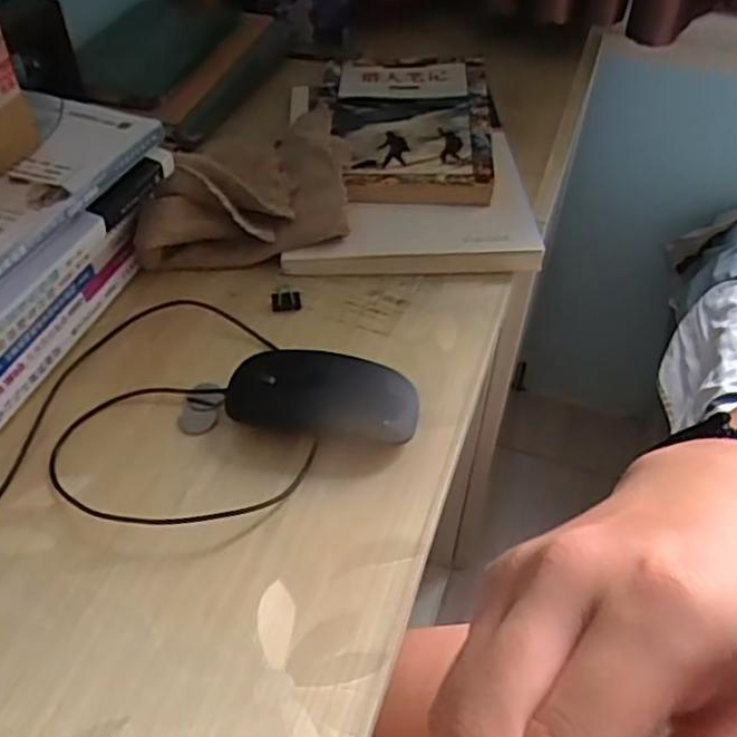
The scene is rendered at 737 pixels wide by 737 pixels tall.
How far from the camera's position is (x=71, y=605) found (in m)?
0.348

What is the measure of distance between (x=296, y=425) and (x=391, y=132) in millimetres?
317

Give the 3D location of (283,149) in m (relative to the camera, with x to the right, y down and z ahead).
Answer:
(-0.069, -0.178, 0.589)

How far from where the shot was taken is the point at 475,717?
0.156 meters

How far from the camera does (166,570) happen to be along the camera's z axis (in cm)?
36.1

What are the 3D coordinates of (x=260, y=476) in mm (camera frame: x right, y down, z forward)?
(-61, 61, 406)

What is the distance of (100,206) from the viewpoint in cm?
43.8

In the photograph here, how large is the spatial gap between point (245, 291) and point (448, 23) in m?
0.518

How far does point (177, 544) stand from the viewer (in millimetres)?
369

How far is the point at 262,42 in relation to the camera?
77.4cm

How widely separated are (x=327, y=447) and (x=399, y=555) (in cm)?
7.3

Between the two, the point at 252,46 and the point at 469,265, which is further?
the point at 252,46

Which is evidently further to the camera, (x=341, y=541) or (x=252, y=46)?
(x=252, y=46)

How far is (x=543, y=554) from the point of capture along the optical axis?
0.589 ft

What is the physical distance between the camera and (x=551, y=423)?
1346mm

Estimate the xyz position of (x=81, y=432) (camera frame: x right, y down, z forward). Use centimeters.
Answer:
(-16.5, 3.7, 41.8)

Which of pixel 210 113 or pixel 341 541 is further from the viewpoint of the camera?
pixel 210 113

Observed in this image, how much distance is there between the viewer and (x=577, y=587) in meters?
0.169

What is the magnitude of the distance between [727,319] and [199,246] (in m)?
0.655

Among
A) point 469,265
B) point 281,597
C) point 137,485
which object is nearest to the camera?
point 281,597

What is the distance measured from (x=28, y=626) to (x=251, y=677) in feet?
0.358

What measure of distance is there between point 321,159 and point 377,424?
0.813 ft

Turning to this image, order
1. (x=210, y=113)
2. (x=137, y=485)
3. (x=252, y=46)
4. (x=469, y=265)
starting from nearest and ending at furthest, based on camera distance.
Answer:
(x=137, y=485)
(x=469, y=265)
(x=210, y=113)
(x=252, y=46)
